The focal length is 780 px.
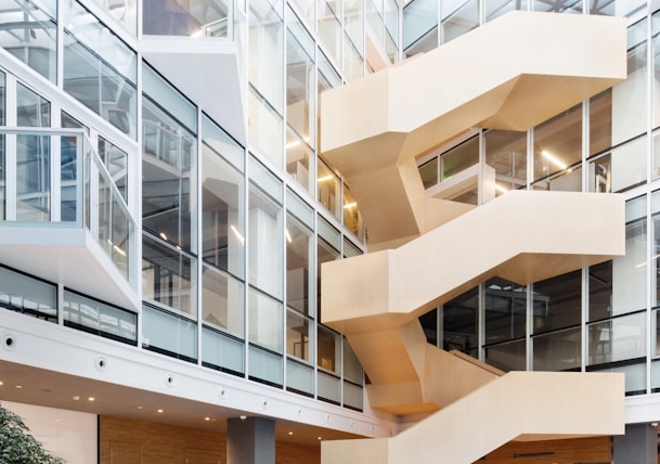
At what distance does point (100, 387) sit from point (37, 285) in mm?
3110

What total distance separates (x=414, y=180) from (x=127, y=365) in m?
11.8

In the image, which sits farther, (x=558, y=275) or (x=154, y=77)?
(x=558, y=275)

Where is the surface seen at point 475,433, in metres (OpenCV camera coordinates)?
(3.60, 4.99, 19.01)

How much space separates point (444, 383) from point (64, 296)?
13523 millimetres

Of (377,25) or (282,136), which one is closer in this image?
(282,136)

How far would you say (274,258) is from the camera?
20019mm

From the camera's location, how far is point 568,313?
21600 mm

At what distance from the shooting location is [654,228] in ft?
64.5

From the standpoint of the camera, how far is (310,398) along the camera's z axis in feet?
67.7

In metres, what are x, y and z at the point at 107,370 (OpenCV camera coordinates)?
(-3.67, 2.29, 13.01)

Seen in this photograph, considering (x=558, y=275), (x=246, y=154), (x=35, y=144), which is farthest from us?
(x=558, y=275)

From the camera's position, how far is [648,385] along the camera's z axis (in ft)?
61.9

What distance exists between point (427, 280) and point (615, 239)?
4.84m

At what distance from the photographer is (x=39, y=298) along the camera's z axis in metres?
11.6

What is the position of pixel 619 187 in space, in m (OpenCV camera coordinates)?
(7.77, -1.21, 20.79)

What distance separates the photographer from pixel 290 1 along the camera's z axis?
22.2 meters

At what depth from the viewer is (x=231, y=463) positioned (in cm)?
1913

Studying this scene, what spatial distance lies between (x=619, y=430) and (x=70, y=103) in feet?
47.7

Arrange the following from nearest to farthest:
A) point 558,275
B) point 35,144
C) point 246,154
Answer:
point 35,144, point 246,154, point 558,275

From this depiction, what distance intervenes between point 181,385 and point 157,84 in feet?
19.2

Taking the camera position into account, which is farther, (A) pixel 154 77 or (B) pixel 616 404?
(B) pixel 616 404

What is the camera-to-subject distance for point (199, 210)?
54.8ft
